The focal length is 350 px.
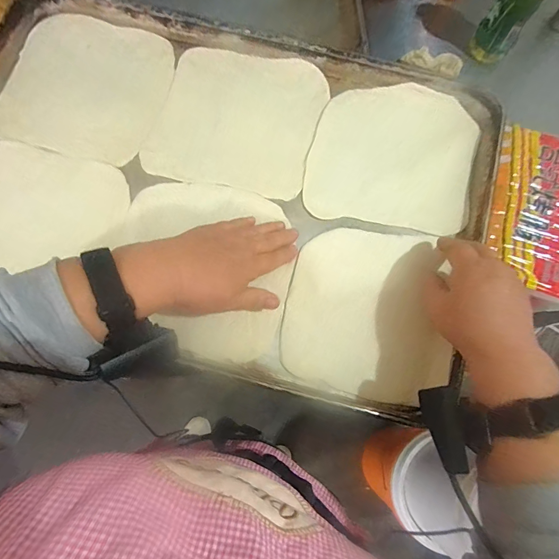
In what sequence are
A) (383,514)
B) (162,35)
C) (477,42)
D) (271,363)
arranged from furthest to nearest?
(383,514), (477,42), (162,35), (271,363)

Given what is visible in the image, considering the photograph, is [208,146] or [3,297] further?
[208,146]

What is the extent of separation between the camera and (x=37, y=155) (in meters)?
0.41

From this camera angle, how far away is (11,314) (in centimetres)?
22.5

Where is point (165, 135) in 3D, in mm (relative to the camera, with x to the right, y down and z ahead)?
(-139, -166, 446)

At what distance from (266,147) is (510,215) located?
1.309 ft

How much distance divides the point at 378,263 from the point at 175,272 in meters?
0.23

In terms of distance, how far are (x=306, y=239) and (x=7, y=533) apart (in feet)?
1.16

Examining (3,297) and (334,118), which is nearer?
(3,297)

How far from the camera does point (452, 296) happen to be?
0.33m

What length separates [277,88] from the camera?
1.569ft

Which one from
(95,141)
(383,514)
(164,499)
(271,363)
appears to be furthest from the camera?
(383,514)

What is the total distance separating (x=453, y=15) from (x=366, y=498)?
1260 millimetres

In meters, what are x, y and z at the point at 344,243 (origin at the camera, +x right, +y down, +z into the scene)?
(0.072, -0.036, 0.421)

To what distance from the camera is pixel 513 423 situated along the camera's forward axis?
0.875 ft

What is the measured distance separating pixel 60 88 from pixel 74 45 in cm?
6.7

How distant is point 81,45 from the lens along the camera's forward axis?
0.48m

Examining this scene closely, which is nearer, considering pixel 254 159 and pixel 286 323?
pixel 286 323

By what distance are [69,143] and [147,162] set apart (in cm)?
9.2

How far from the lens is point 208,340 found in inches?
14.44

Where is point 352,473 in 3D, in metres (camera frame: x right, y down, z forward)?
(0.244, 0.669, 1.136)

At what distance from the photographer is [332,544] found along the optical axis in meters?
0.21

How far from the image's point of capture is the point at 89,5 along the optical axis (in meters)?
0.48
